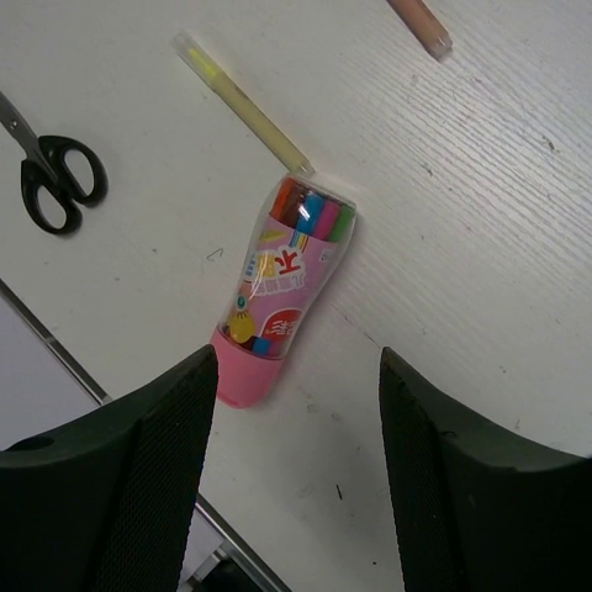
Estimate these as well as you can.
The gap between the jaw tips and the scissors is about 28 cm.
